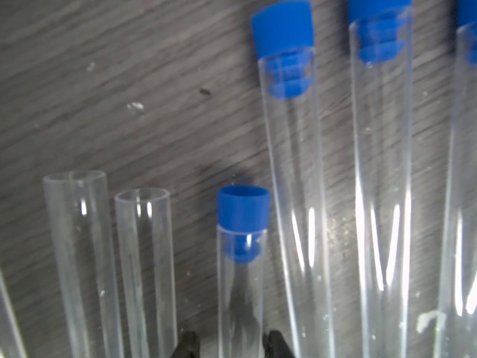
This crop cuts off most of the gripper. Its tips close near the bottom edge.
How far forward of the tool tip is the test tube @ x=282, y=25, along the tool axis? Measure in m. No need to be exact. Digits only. 0.02
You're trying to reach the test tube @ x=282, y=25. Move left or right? right
